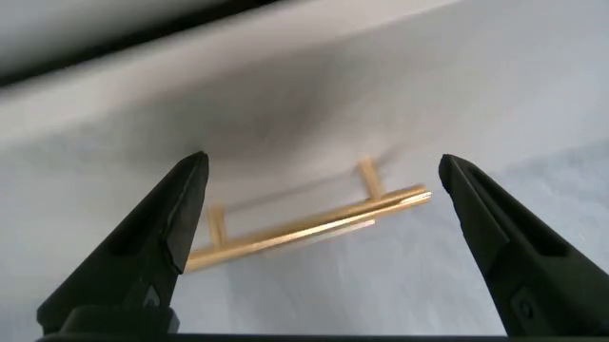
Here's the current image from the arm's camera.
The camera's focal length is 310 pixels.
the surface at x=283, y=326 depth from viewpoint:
59 cm
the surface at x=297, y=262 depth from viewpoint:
62 cm
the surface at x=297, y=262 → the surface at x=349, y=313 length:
13 cm
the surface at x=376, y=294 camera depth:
57 cm
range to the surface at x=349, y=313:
57 cm
